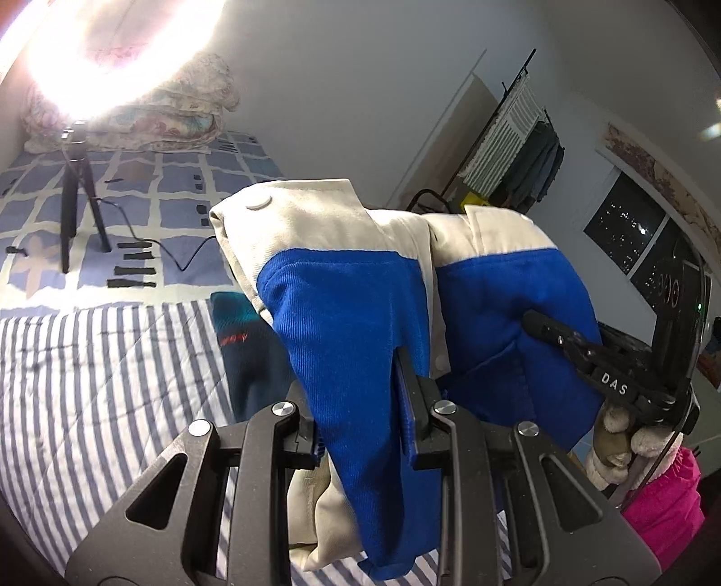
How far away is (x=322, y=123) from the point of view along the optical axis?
125.0 centimetres

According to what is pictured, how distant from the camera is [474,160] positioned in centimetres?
159.6

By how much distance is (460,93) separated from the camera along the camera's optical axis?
1.566 metres

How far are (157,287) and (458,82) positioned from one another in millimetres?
2104

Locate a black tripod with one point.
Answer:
(68, 203)

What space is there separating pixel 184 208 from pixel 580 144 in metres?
3.433

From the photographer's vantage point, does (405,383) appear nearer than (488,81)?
Yes

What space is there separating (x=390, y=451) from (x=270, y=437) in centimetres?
4.1

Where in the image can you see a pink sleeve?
[672,505]

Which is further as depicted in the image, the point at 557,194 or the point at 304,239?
the point at 557,194

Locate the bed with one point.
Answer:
[90, 369]

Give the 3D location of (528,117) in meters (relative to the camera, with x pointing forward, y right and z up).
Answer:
(1.489, 1.233, 1.246)

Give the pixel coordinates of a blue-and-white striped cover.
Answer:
(67, 406)

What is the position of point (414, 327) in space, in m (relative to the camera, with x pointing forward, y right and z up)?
(0.129, 0.025, -0.019)

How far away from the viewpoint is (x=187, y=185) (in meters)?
0.527

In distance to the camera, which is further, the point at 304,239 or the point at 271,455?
the point at 304,239

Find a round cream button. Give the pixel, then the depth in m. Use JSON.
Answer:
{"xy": [259, 203], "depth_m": 0.117}

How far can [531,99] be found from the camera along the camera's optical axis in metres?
1.378

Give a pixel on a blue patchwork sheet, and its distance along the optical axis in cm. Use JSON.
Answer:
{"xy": [148, 180], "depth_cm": 46.4}

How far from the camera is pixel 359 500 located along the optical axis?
72mm

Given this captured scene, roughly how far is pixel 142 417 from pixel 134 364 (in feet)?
0.200

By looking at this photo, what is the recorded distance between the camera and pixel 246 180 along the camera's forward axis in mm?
690

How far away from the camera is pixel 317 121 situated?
3.994 feet
